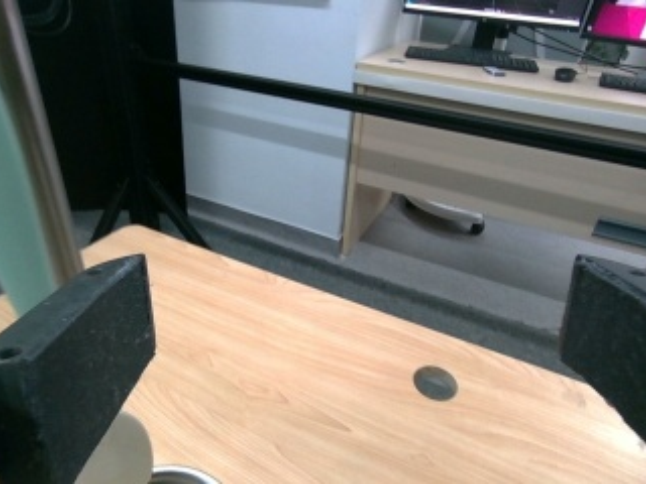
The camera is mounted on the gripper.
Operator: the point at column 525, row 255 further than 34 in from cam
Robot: yep
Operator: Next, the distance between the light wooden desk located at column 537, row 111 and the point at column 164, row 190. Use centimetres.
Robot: around 125.9 cm
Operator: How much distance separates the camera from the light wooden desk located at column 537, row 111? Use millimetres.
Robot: around 1222 mm
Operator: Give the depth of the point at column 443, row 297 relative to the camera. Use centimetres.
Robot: around 160.5 cm
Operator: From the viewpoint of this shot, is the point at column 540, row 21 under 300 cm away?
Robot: yep
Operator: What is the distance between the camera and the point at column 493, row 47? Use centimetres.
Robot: around 162.0 cm
